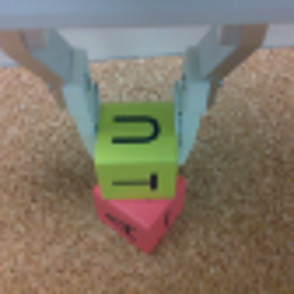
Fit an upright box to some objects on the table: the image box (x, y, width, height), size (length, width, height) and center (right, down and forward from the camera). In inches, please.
1. red letter block: [94, 175, 92, 77]; [1.4, 1.4, 1.4]; [-0.1, 1.2, 7.6] in

